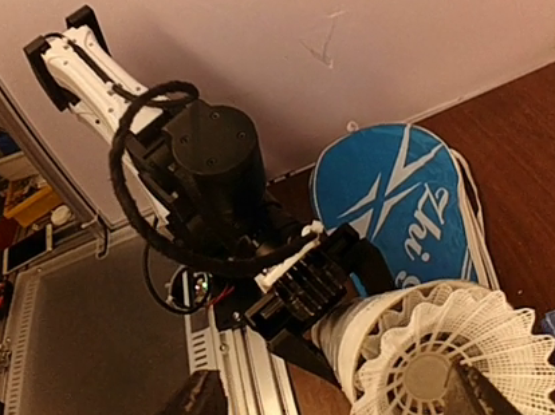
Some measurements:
[INFO] end effector advance needed to reach the white shuttlecock @ <507, 352>: 3.7 centimeters
[INFO] lateral correction for the white shuttlecock @ <507, 352>: 6.1 centimeters right
